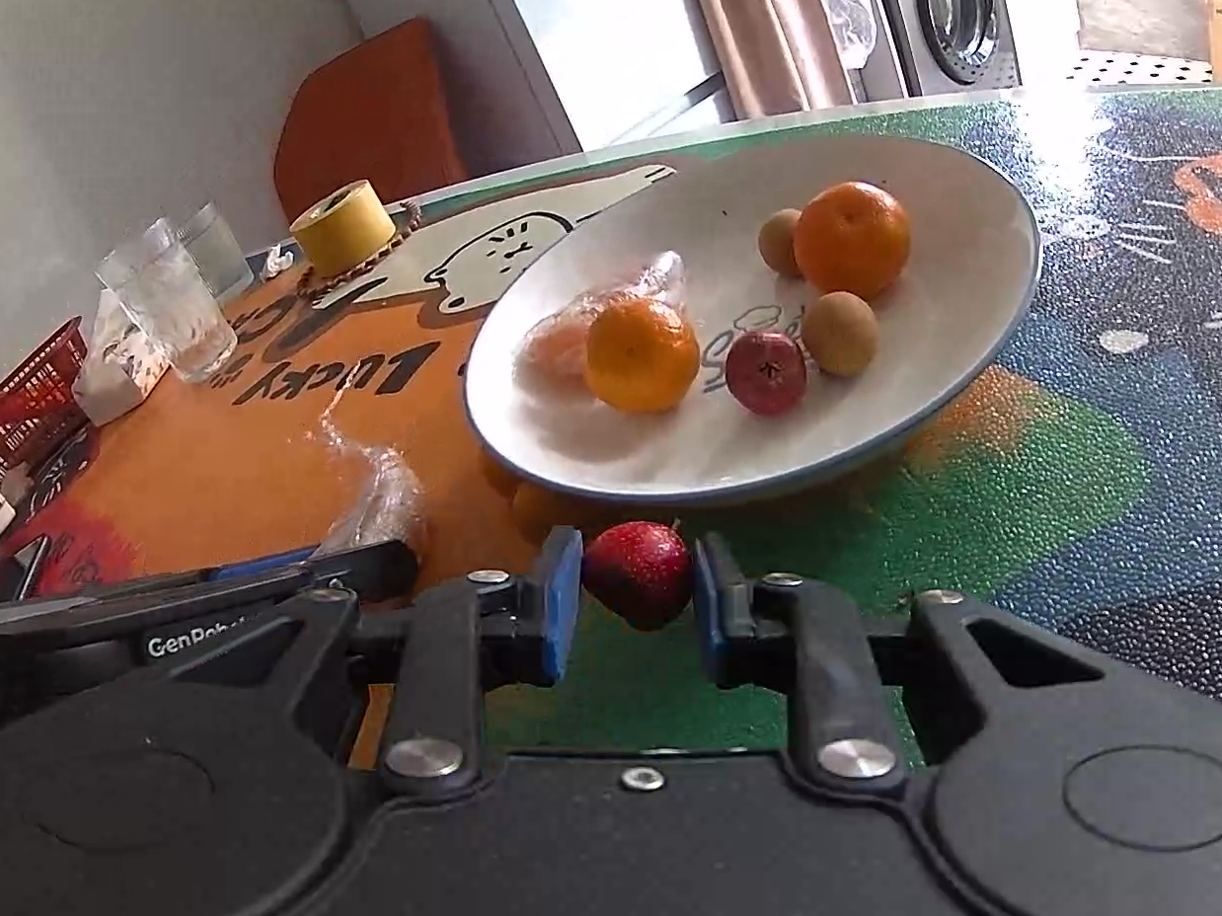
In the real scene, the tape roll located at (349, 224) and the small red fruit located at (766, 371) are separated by 443 millimetres, point to point.
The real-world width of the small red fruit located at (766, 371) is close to 26 millimetres.
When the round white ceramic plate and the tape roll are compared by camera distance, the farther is the tape roll.
